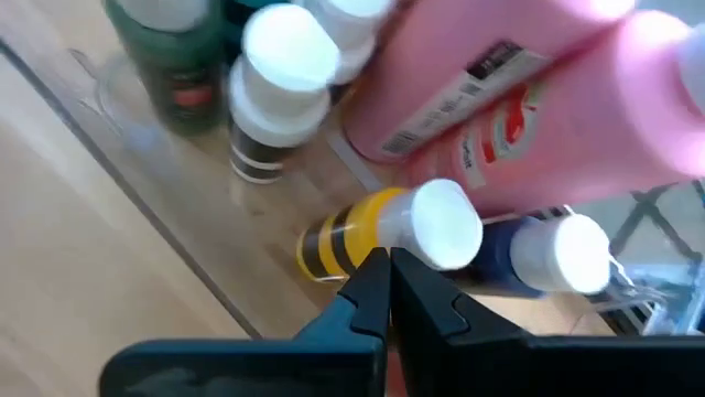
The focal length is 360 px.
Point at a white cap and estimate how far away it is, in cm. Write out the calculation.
Pixel: (559, 251)
Endpoints: (560, 218), (560, 290)
Size in the image = 290 - 218 = 72 px
Real size ~ 2.5 cm
Depth = focal length * real size / size in the image = 360 * 2.5 / 72 = 12.5 cm
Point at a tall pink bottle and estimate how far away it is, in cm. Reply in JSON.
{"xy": [468, 47], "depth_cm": 11.1}
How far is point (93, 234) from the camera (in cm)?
16.0
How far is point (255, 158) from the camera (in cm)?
14.6
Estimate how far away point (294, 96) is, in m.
0.10
